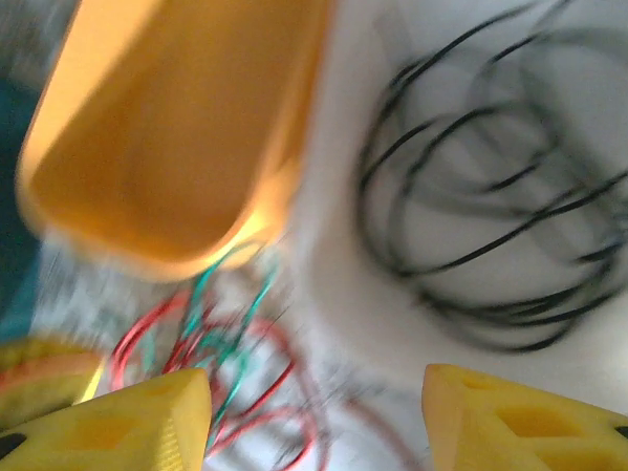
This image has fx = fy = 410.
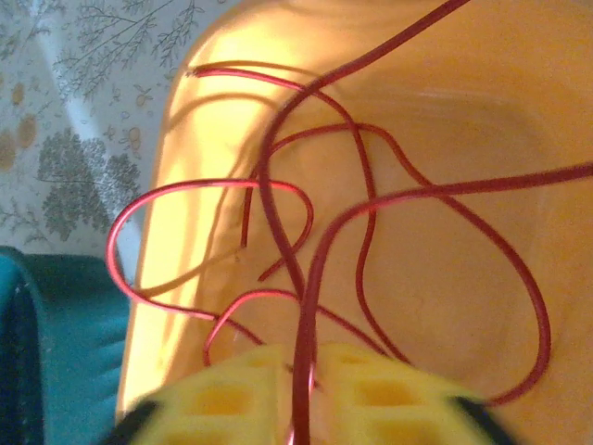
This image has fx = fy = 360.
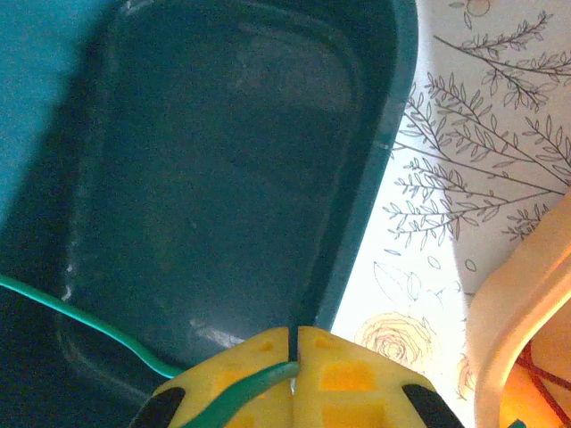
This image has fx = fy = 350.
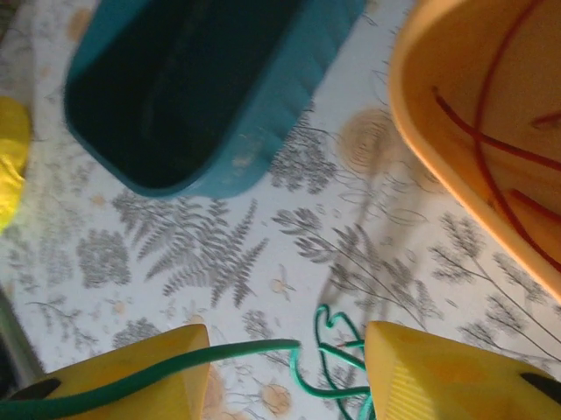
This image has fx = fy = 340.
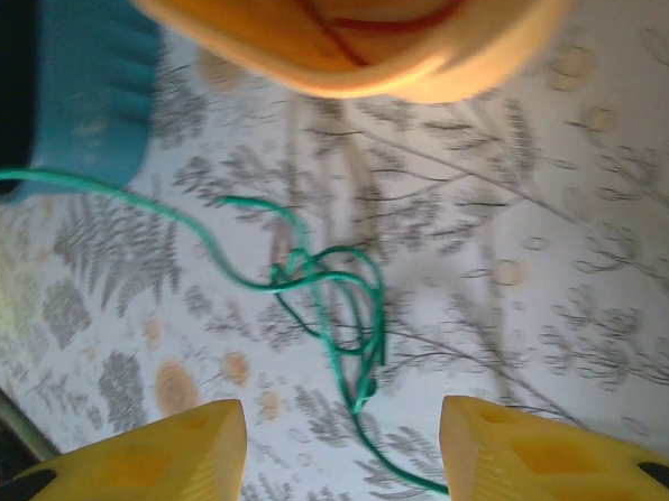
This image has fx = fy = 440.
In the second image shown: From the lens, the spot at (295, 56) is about 15.1 cm away.
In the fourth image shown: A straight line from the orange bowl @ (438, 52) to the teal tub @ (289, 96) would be 7.5 cm long.
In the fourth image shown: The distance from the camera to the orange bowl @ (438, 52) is 15.0 cm.
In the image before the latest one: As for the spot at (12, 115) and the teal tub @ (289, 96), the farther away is the spot at (12, 115).
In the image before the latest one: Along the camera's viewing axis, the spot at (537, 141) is 15.8 cm out.
